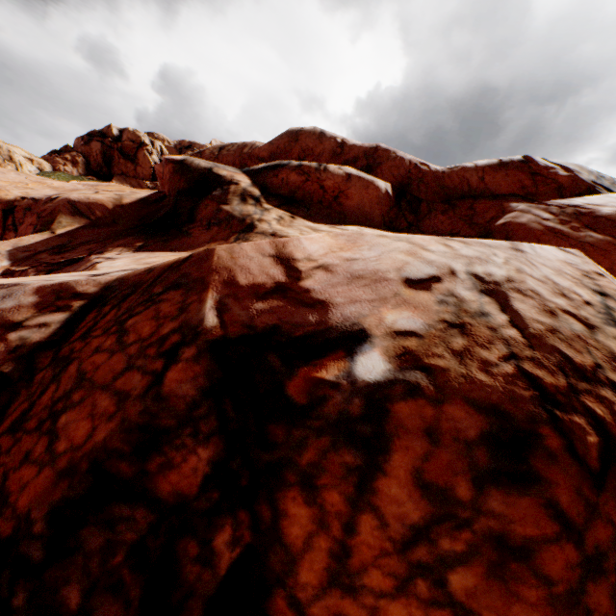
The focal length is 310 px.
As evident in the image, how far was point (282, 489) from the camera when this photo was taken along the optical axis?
3.04 m

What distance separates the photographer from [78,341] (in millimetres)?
4395

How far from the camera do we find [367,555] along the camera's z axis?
9.10 feet

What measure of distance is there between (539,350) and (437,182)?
15.0m

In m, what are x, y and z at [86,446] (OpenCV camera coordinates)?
(-2.20, 1.37, 3.05)

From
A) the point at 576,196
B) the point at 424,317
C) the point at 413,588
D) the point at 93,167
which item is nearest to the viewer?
the point at 413,588

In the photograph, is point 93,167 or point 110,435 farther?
point 93,167

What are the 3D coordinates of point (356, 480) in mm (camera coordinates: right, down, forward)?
(446, 1586, 2828)

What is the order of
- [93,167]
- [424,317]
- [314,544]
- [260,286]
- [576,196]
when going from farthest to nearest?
[93,167]
[576,196]
[260,286]
[424,317]
[314,544]

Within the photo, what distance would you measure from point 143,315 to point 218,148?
76.7ft

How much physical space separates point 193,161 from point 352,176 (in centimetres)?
748

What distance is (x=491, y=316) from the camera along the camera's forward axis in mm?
3611

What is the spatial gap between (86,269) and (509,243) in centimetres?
1090

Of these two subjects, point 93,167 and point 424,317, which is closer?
point 424,317

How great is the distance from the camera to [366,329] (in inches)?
133

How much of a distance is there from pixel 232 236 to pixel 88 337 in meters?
6.73

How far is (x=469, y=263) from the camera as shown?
4641 mm

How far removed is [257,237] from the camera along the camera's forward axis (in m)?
9.95

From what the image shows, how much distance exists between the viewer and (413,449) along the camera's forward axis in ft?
8.75

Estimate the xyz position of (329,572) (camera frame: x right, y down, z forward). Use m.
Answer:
(0.20, 2.46, 2.87)

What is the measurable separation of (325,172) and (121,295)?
11679 mm

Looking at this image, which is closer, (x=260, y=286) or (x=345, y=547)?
(x=345, y=547)

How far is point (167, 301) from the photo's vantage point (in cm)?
391
